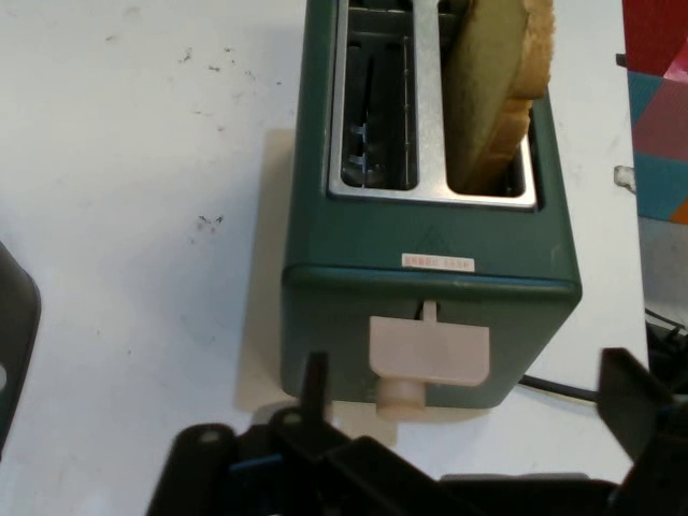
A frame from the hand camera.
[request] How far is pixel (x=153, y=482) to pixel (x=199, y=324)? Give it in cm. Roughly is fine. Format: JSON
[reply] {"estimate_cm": 10}
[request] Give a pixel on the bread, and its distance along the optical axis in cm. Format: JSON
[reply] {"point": [497, 87], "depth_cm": 30}
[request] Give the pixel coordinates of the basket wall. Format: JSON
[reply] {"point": null}
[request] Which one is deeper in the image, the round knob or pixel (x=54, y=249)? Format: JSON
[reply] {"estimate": "pixel (x=54, y=249)"}
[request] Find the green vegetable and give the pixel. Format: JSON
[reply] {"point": null}
